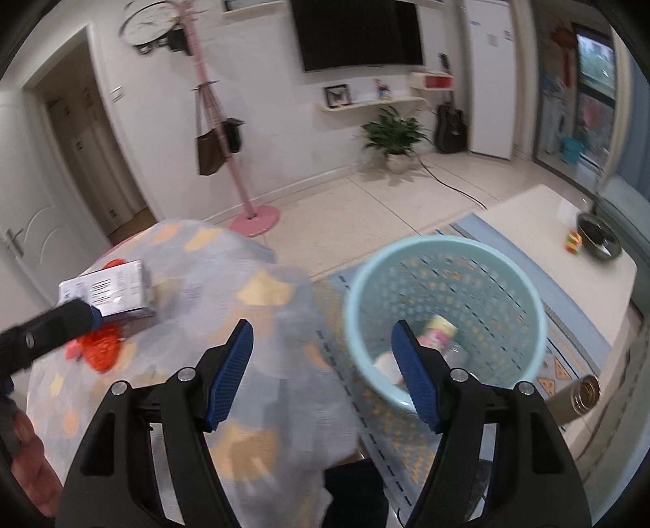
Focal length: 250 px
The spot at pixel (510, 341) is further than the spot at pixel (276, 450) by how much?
0.143 m
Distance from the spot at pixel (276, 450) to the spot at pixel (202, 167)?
1.458 m
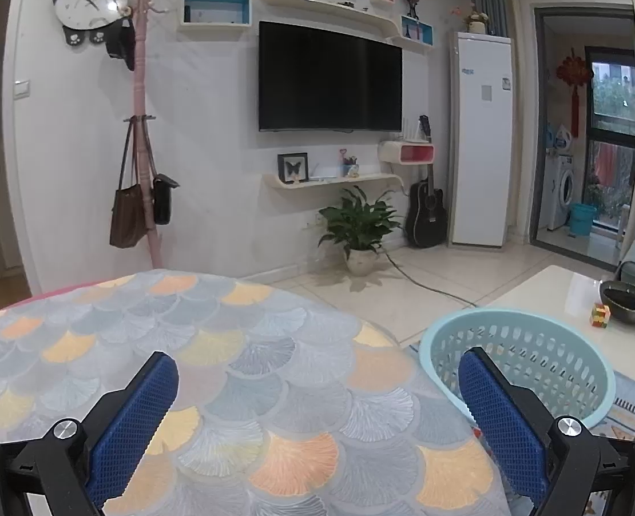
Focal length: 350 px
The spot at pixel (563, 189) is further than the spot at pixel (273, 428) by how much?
2.859 m
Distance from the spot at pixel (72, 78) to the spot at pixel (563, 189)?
4.227 m
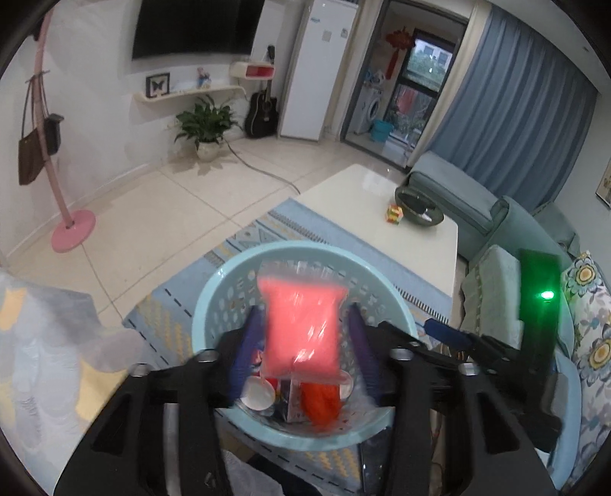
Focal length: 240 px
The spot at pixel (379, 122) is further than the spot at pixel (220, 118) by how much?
1.739 m
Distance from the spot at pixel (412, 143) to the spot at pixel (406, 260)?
3.315 m
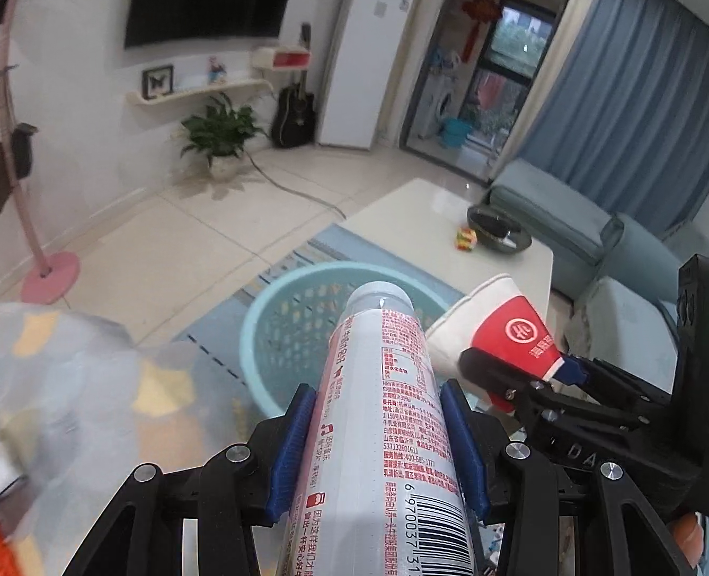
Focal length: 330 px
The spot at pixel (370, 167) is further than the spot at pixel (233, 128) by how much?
0.805 m
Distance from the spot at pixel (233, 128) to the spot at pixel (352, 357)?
1.870 m
